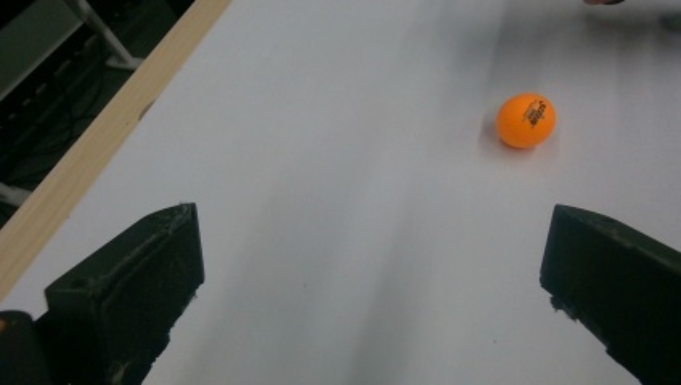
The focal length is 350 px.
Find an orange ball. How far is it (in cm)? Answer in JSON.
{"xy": [526, 117], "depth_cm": 24.4}
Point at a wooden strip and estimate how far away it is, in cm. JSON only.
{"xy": [39, 218], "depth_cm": 35.5}
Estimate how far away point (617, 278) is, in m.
0.07
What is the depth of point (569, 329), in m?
0.20
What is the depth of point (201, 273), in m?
0.08
